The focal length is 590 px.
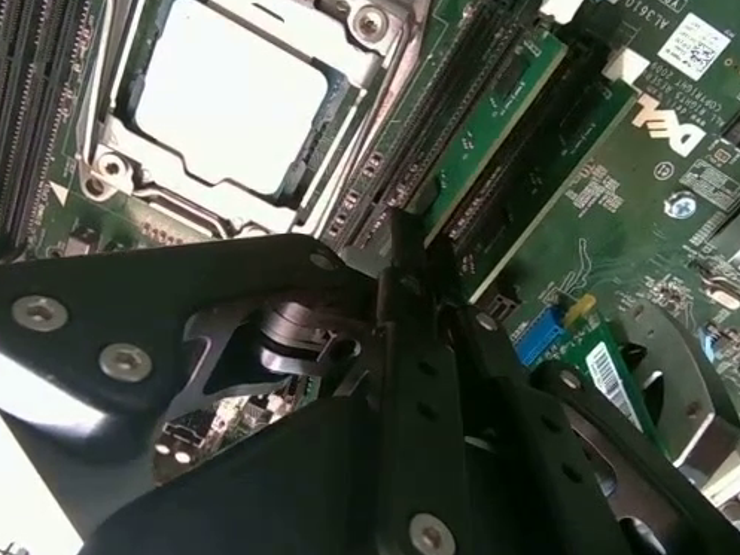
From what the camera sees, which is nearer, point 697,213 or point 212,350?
point 212,350

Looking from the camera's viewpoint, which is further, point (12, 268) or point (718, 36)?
point (718, 36)

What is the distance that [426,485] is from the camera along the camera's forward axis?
71 mm

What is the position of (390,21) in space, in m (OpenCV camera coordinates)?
(0.005, -0.062, 0.143)

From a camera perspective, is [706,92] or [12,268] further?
[706,92]

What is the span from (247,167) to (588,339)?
0.10 meters

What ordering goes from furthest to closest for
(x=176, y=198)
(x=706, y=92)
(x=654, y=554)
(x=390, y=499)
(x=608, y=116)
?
1. (x=176, y=198)
2. (x=706, y=92)
3. (x=608, y=116)
4. (x=654, y=554)
5. (x=390, y=499)

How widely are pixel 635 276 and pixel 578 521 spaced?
0.12 m

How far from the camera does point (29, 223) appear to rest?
187mm

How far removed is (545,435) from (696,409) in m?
0.05

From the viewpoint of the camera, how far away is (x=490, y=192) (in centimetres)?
16.3

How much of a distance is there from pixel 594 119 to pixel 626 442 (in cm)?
7.0

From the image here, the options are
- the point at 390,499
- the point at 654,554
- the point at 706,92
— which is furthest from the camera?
the point at 706,92

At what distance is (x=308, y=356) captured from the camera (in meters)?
0.12

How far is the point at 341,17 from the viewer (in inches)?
5.61

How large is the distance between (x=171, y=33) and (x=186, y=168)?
0.119 ft

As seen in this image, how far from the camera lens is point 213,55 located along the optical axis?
5.83 inches

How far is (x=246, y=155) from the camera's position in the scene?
16.1cm

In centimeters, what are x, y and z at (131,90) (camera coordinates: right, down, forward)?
(-6.4, -5.0, 15.7)

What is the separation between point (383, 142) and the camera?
161 millimetres

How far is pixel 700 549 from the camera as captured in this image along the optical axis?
8.7 centimetres

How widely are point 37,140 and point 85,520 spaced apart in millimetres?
139

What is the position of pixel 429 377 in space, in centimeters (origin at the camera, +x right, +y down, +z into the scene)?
(0.9, 1.6, 9.3)
